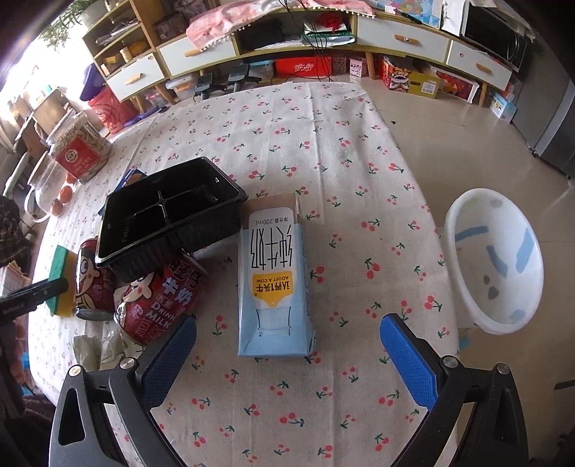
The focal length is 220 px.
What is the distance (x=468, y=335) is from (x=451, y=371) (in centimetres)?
39.5

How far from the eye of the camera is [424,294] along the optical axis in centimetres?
16.6

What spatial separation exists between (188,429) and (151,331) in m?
0.102

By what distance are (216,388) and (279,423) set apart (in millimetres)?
60

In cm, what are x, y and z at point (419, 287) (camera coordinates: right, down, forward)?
(11.5, 3.0, 16.9)

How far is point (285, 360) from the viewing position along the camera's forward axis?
0.158m

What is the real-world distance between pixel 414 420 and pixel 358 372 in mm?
77

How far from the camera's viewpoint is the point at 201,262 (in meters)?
0.199

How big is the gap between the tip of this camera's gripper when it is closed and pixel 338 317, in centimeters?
5.3

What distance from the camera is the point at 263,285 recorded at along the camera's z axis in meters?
0.145

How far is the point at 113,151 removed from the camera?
31.1cm

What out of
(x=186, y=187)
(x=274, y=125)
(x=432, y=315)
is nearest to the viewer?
(x=432, y=315)

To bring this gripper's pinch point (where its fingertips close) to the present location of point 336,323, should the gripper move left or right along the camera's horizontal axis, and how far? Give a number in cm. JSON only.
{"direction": "right", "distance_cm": 3.6}

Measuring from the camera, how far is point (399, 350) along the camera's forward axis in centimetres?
8.3

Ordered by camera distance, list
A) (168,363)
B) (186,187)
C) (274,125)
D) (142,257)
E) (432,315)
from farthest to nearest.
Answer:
(274,125) → (186,187) → (432,315) → (142,257) → (168,363)

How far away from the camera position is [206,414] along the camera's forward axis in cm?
14.5

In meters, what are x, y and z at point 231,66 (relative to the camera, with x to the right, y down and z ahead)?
(-0.283, -0.925, 0.782)

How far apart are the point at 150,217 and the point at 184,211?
30 millimetres

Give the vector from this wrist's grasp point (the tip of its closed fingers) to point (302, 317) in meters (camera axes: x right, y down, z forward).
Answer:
(0.007, 0.003, 0.003)

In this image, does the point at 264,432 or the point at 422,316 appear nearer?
the point at 264,432

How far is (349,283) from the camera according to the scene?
0.174 m

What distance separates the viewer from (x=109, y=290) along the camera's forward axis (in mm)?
180

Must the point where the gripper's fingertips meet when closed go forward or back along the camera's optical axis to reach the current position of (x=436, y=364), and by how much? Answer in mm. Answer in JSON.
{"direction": "back", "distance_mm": 68}

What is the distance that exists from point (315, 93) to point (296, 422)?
404 mm

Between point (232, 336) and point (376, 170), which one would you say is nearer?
point (232, 336)

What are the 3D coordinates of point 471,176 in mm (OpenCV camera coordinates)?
(660, -278, 561)

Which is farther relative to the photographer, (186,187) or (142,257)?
(186,187)
